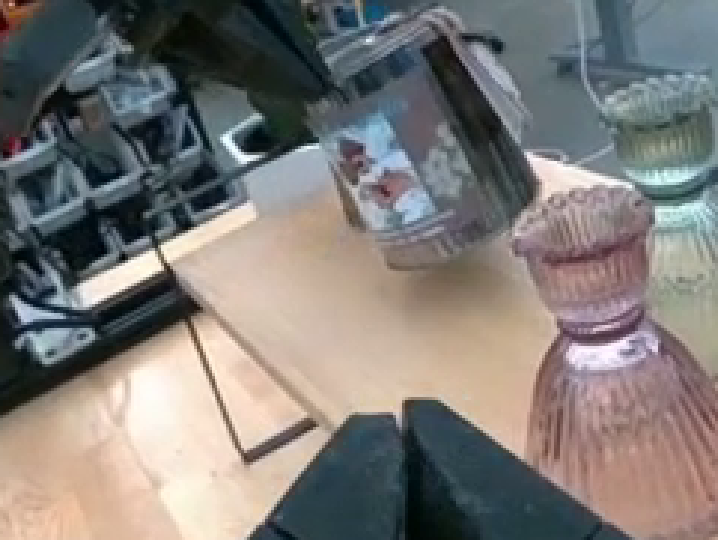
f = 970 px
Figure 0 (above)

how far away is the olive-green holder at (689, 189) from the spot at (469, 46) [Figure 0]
around 11.4 cm
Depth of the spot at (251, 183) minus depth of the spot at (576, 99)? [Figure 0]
around -248.2 cm
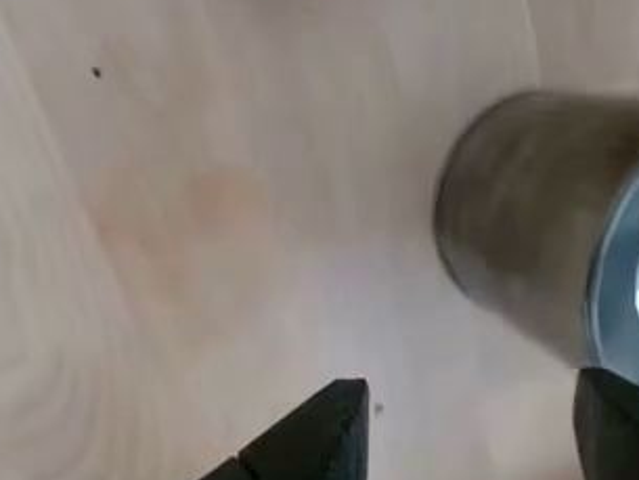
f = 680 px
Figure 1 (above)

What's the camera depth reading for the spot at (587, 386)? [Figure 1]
around 9.4 cm
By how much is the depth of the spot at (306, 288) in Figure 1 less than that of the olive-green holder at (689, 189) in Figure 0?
11.8 cm
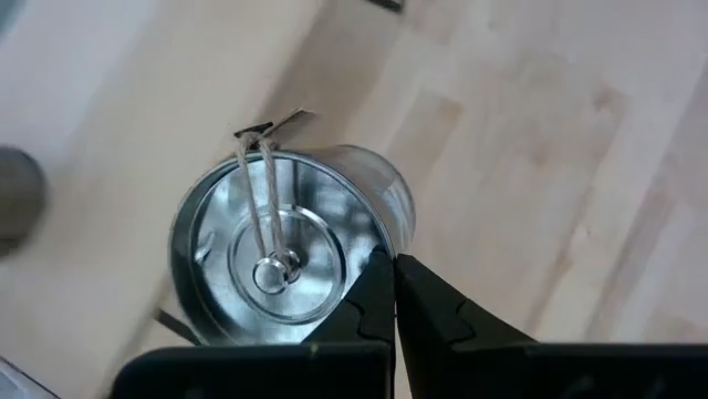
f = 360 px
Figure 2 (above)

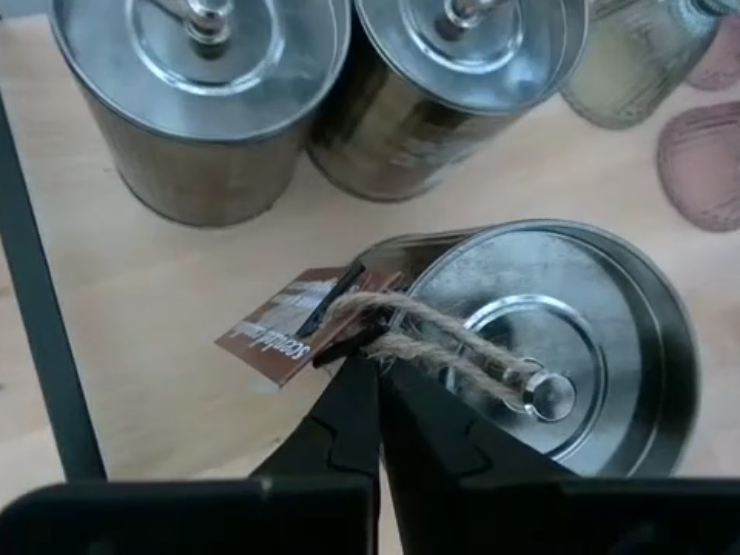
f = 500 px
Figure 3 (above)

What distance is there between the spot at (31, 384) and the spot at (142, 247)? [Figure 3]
around 17.7 cm
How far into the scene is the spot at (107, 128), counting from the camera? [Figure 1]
around 19.3 cm
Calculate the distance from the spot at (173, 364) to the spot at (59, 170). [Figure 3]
around 8.9 cm
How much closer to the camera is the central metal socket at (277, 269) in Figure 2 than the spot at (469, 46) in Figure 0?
29.1 cm
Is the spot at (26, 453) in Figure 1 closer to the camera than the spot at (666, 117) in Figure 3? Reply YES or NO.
YES
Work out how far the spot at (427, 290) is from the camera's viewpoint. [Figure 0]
around 44.7 cm
